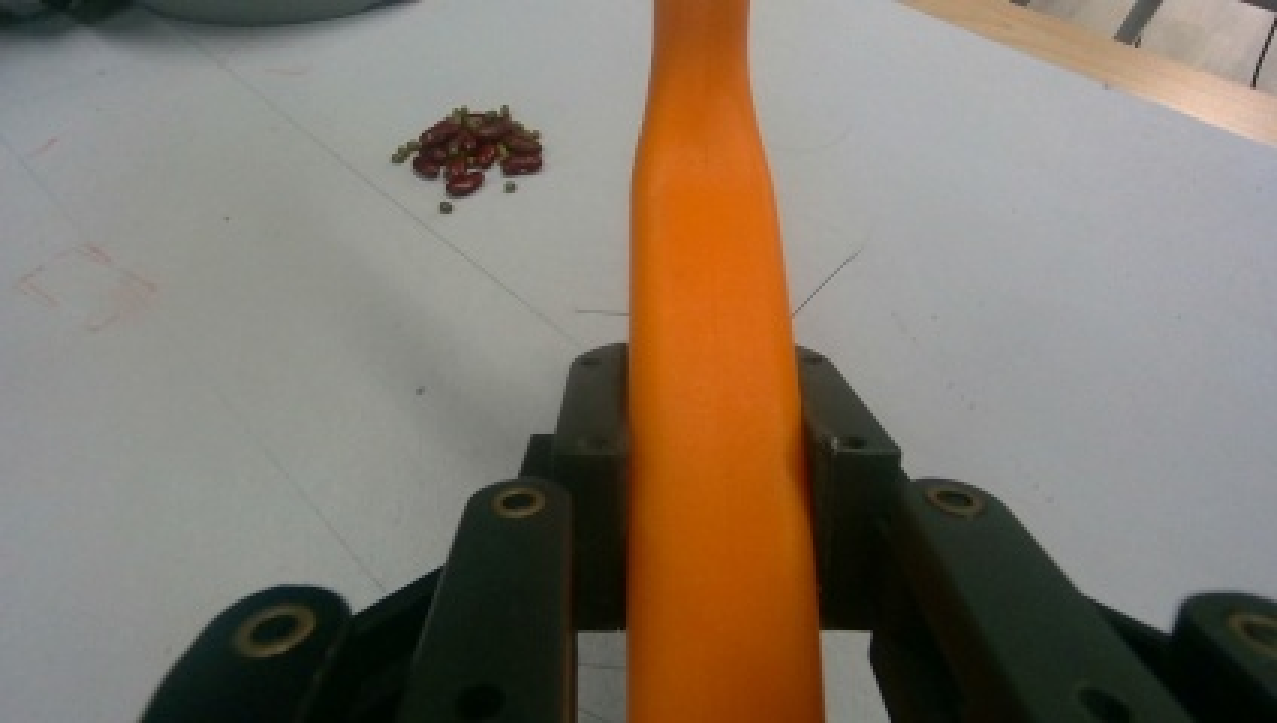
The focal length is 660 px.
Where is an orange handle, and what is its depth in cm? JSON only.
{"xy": [724, 622], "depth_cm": 7.3}
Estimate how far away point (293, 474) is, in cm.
19.1
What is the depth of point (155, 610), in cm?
16.8
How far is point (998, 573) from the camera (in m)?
0.060
